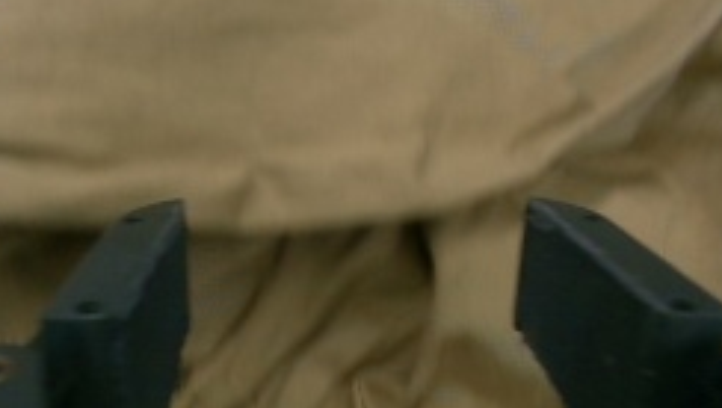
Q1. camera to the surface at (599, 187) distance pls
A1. 21.2 cm

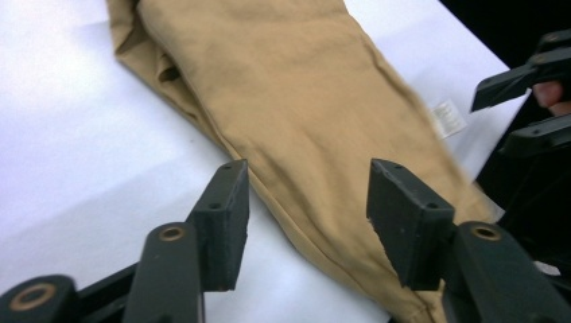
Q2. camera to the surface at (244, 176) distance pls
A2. 9.7 cm

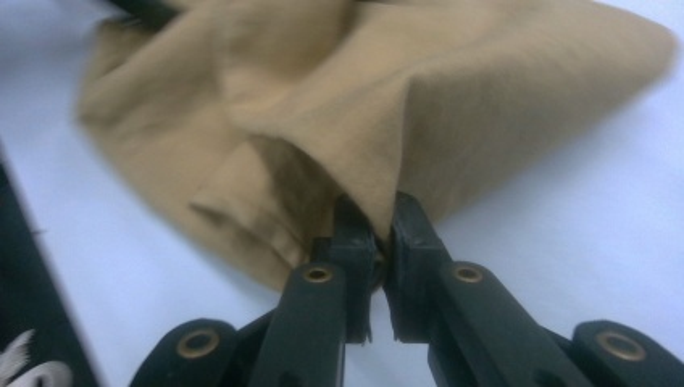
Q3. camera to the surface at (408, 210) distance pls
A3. 9.3 cm

